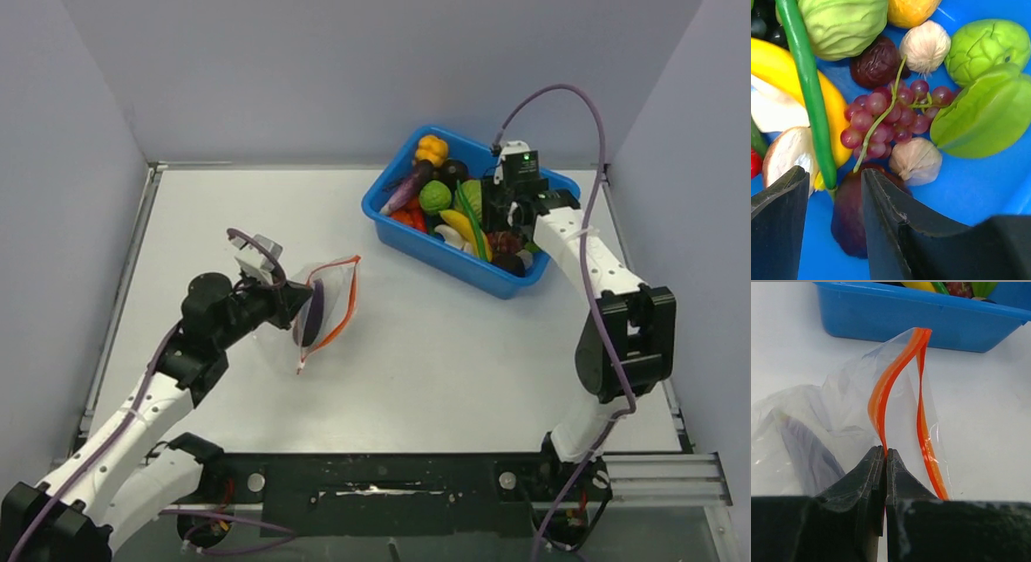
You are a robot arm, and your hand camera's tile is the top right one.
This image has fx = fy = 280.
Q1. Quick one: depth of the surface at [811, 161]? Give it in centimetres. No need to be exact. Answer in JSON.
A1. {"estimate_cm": 25}

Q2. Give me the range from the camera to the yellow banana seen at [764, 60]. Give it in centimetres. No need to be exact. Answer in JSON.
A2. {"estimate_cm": 19}

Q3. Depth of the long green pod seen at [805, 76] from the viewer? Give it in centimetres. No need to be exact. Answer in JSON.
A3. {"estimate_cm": 20}

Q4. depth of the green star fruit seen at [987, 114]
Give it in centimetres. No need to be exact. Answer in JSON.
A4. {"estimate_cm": 22}

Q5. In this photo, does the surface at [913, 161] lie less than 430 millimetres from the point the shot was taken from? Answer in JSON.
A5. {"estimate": true}

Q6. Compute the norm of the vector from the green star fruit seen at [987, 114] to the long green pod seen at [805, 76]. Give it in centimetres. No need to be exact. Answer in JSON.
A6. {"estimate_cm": 14}

